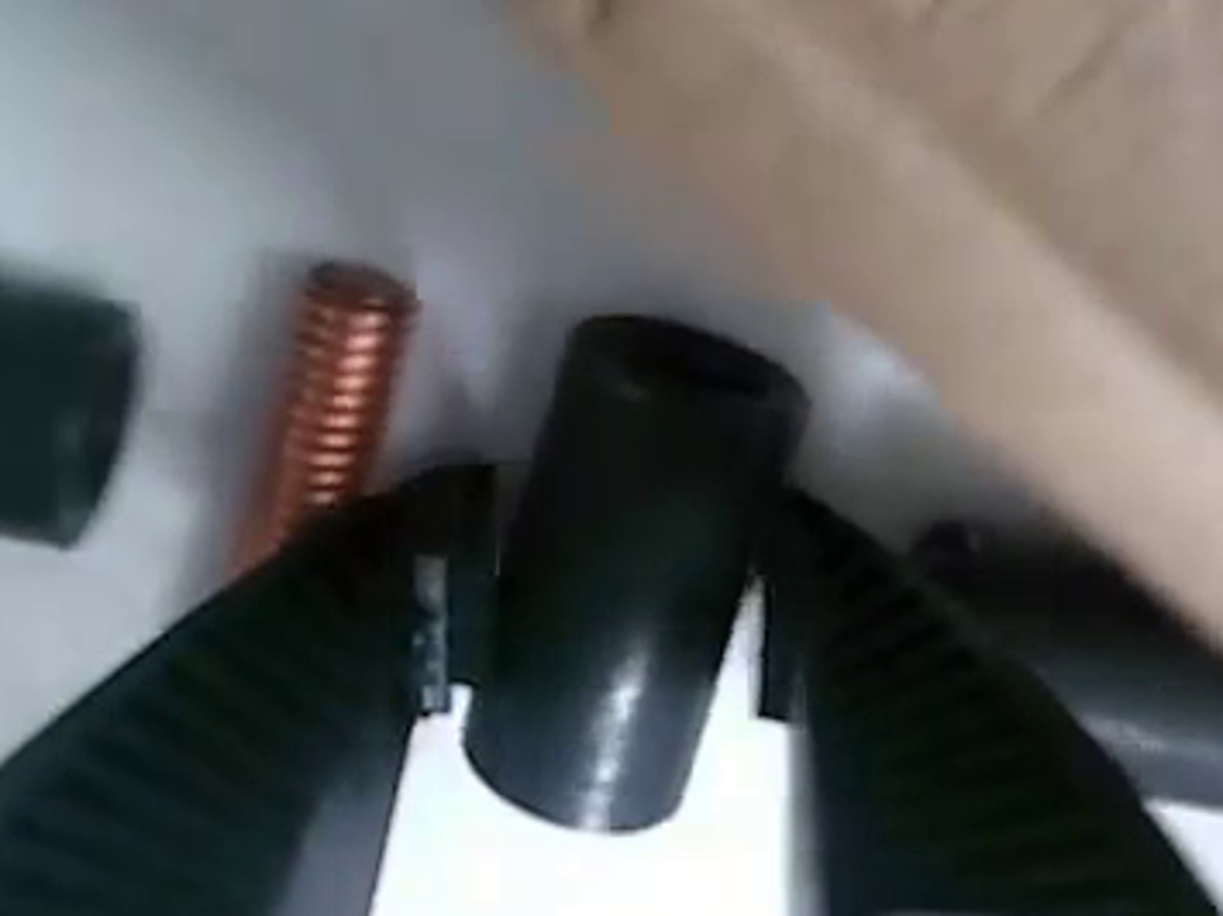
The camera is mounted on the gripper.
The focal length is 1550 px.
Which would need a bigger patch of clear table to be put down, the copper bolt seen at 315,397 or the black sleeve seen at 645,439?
the black sleeve
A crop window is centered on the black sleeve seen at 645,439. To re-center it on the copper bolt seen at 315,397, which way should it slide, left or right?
left
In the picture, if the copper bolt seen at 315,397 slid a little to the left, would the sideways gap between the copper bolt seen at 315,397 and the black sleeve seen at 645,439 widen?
yes
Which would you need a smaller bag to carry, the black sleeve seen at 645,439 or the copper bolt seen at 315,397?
the copper bolt
